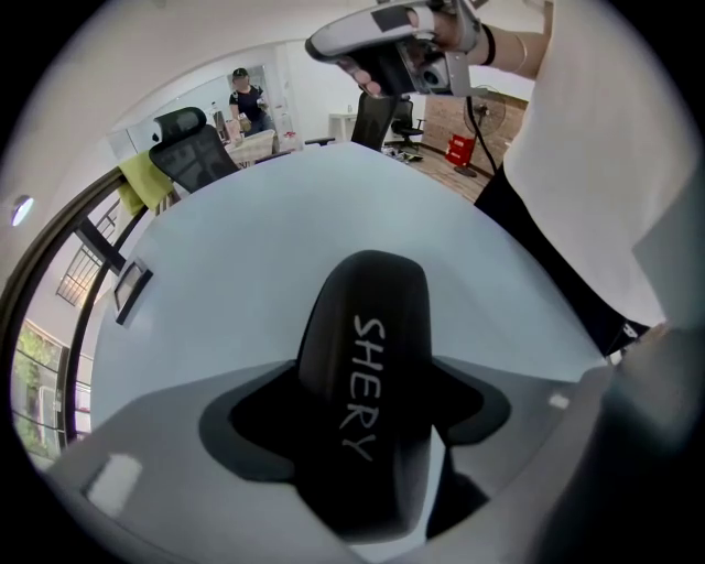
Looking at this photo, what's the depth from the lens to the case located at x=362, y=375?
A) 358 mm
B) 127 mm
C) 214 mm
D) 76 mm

D

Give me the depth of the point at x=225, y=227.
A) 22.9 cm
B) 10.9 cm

A

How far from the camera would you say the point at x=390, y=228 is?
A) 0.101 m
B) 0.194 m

B

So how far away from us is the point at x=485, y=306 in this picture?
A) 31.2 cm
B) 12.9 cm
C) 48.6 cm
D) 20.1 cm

B

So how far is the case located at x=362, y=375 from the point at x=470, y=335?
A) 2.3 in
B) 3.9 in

B

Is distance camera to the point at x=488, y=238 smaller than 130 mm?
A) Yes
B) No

B

